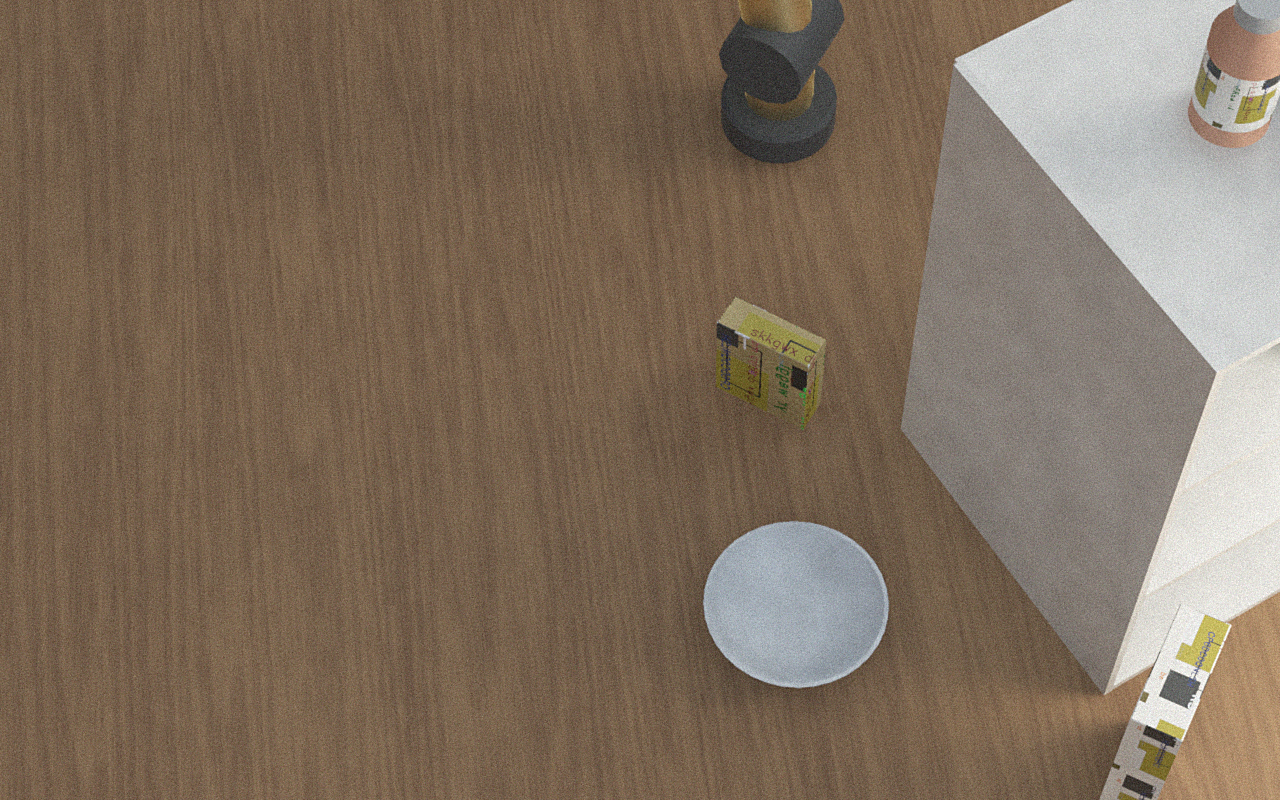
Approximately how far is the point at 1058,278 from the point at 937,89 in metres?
0.571

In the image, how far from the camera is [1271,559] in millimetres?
1793

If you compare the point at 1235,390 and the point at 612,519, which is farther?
the point at 612,519

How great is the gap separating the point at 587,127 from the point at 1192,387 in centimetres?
74.9

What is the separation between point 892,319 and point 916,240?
7.9 centimetres

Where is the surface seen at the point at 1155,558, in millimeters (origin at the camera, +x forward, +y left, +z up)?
(1569, -334, -103)

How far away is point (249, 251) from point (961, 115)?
688 millimetres

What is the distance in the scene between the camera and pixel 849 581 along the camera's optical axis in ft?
5.846

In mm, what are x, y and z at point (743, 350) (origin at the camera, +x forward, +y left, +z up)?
(1820, -78, 37)

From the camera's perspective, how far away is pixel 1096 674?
1.741 m

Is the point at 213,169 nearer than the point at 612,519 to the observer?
No

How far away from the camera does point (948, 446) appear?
1.793 metres

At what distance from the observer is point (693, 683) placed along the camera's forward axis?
1.757 metres

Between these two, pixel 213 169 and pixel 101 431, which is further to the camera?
pixel 213 169

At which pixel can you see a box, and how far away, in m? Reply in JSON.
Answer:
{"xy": [1166, 706], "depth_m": 1.537}

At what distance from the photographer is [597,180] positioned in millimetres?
1994

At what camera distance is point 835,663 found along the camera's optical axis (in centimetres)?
175.1

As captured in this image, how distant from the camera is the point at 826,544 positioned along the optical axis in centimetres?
178.6
